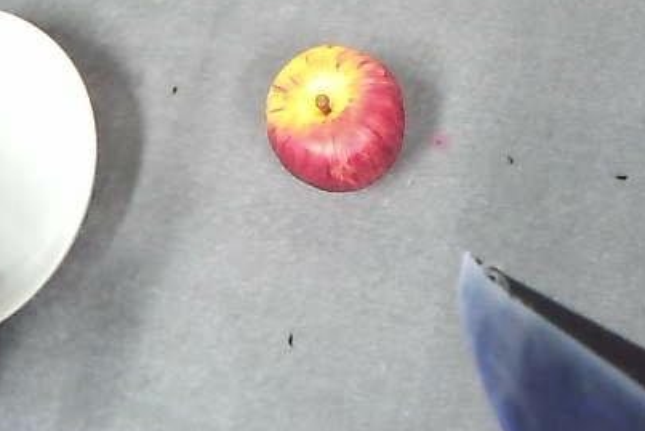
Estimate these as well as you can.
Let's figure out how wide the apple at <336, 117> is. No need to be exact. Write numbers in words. three inches
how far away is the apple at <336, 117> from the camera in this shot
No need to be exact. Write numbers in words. fourteen inches
